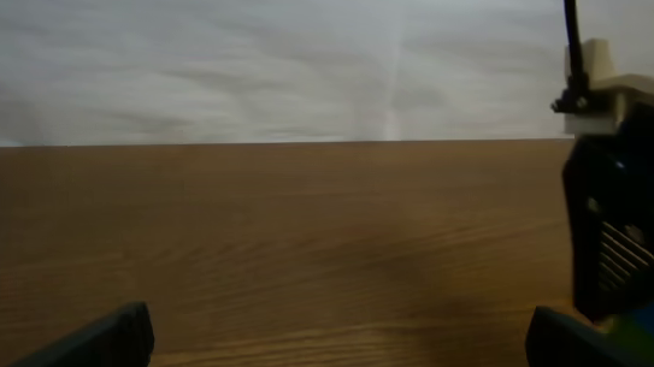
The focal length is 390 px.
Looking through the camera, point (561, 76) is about 694 millimetres away.
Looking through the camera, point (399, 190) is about 529 millimetres away.
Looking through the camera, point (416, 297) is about 355 millimetres away.
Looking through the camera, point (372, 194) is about 517 millimetres away.
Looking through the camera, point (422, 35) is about 611 millimetres away.
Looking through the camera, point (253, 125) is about 631 millimetres away.
